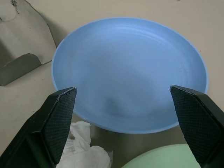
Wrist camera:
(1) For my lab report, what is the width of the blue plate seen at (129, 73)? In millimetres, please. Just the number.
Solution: 186
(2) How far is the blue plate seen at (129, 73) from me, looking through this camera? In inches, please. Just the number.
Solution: 7.7
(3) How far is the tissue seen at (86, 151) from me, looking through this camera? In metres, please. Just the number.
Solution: 0.114
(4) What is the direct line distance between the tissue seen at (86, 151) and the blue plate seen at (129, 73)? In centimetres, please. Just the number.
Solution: 11.7
